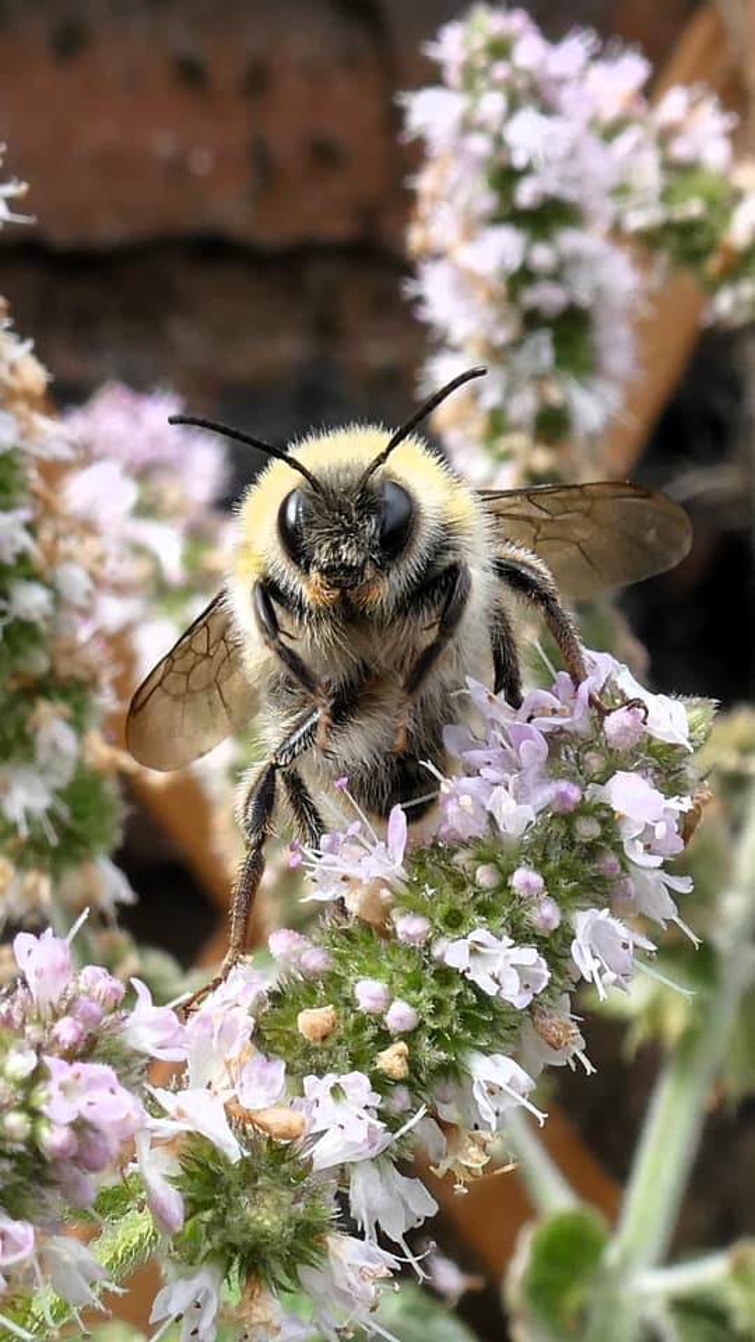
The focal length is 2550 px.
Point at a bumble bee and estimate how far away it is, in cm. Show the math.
Position in the image: (378, 619)
Endpoints: (151, 766), (638, 485)
Size in pixels = √((638 - 151)² + (766 - 485)²) = 562 px
True size ≈ 1.8 cm
Depth = focal length × true size / size in pixels = 2550 × 1.8 / 562 = 8.2 cm
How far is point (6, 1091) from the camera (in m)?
0.064
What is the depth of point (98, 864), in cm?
9.6
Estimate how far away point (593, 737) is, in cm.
7.2
